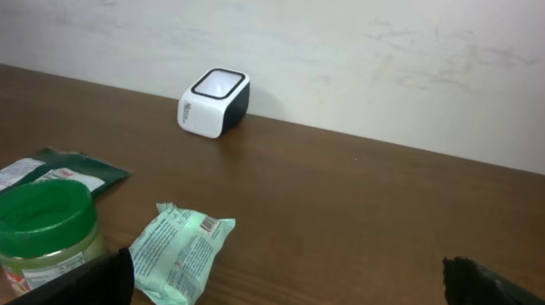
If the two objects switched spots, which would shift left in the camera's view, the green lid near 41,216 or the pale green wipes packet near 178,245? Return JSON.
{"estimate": "the pale green wipes packet"}
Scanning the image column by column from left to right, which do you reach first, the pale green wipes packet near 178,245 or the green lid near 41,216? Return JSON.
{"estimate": "the green lid"}
